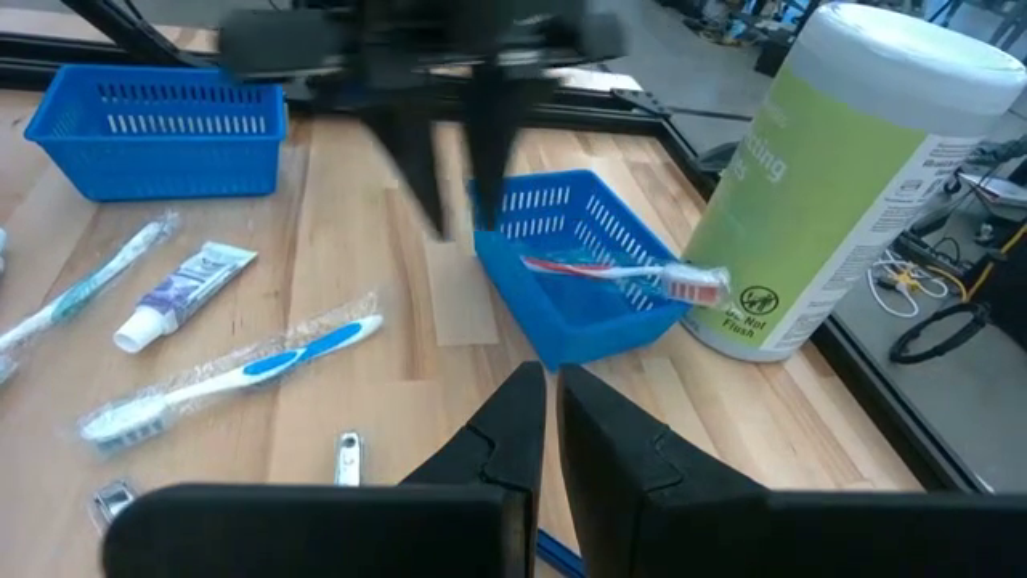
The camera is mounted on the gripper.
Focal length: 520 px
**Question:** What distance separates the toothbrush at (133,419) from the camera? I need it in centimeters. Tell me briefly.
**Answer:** The range from the camera to the toothbrush at (133,419) is 24.9 centimeters.

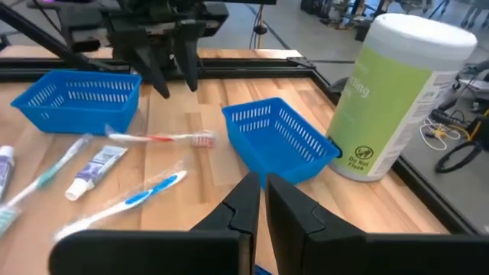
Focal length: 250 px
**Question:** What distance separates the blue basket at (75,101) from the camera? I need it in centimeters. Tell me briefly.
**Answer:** The range from the camera to the blue basket at (75,101) is 44.5 centimeters.

